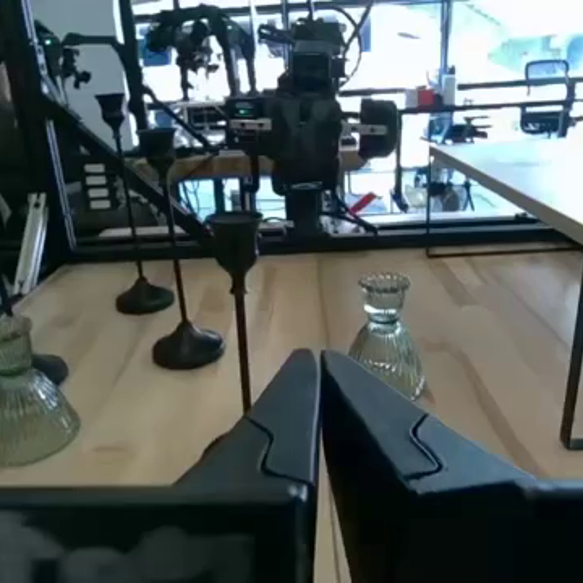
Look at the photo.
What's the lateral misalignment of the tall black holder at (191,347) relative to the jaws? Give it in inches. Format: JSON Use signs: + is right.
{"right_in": -3.5}
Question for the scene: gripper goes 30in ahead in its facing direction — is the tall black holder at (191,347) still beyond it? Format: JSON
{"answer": false}
